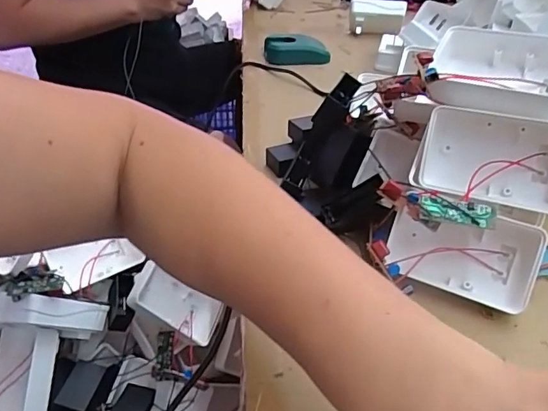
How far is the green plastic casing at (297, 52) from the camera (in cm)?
71.2
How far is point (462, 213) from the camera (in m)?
0.308
